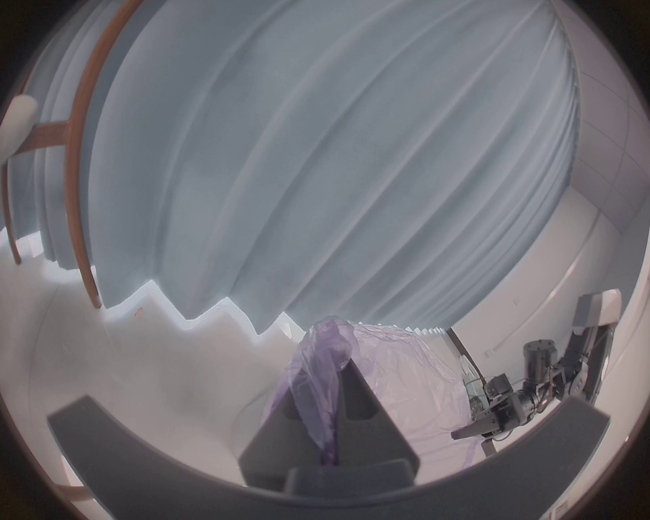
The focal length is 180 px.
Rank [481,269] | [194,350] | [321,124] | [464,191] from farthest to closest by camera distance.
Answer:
[481,269] > [464,191] > [194,350] > [321,124]

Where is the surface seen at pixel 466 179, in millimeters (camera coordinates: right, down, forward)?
(429, -246, 418)

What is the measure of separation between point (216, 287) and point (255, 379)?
0.26m

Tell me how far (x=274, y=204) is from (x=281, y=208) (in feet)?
0.05

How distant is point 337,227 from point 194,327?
437 millimetres

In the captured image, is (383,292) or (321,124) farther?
(383,292)

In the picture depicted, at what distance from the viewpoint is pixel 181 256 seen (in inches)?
11.17

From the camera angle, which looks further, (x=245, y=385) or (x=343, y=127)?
(x=245, y=385)

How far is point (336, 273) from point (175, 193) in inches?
16.52

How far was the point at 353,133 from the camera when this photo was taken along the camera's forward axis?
278 millimetres

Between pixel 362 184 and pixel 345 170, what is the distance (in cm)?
4.2

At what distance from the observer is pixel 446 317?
134.8cm

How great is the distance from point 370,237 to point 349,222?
140 millimetres

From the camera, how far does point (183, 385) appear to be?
0.26 m

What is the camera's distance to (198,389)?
27.6 cm

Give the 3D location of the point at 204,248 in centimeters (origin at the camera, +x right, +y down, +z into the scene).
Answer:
(-21.0, -2.0, 26.6)

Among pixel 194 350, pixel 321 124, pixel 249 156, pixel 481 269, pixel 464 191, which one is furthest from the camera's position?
pixel 481 269

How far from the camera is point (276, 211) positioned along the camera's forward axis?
365 mm

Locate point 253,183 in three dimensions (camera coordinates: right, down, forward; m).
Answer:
(-0.108, -0.114, 0.236)

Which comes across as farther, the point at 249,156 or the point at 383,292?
the point at 383,292

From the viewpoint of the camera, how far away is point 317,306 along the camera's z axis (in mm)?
535

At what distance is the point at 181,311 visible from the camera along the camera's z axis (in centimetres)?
33.8

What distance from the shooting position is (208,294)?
14.09 inches
